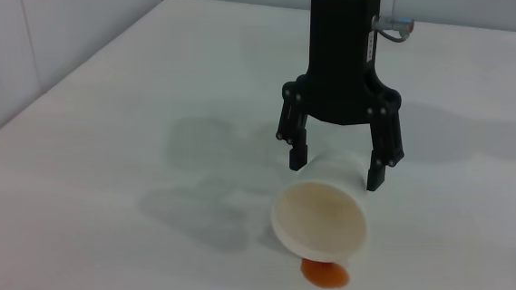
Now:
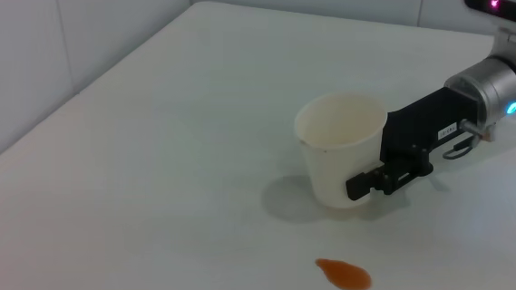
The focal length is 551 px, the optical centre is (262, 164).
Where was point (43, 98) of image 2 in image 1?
[8, 98]
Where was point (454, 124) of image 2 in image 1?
moved
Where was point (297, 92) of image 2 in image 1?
[272, 87]
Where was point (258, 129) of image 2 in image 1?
[232, 125]
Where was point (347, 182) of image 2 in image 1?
moved
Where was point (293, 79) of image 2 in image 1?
[267, 74]
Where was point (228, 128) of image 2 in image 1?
[201, 125]
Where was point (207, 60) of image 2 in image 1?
[179, 56]
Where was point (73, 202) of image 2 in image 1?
[40, 206]
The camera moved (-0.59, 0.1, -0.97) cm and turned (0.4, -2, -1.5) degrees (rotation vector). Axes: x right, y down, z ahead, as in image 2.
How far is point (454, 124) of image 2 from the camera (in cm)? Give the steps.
Match in image 1: it moved, so can't triangulate
Depth ≈ 47.9 cm
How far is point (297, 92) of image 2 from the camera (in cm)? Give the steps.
Match in image 1: (272, 87)
Lens distortion: small
With the camera's turn undone = (272, 87) rotated by (-0.4, 2, 1.5) degrees = (293, 91)
Parallax in x = 293 - 297 = -4 px, too small to triangulate
Depth ≈ 69.0 cm
